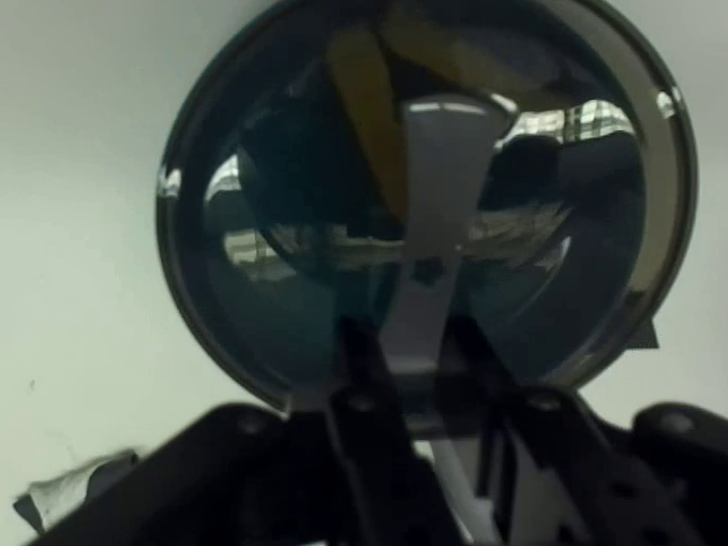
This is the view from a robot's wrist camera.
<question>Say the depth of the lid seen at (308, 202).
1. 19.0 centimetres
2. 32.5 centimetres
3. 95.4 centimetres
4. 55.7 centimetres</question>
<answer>1</answer>
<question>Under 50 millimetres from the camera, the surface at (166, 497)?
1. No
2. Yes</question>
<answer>1</answer>
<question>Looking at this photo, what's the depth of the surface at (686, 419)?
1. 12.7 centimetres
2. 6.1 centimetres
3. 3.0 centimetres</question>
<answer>1</answer>
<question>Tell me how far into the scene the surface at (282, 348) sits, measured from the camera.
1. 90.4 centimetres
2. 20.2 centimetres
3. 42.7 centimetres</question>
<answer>2</answer>
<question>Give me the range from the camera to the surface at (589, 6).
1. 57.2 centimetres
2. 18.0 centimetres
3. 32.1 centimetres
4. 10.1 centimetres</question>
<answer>2</answer>
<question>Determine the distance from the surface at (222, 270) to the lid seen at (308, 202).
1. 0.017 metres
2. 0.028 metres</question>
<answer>2</answer>
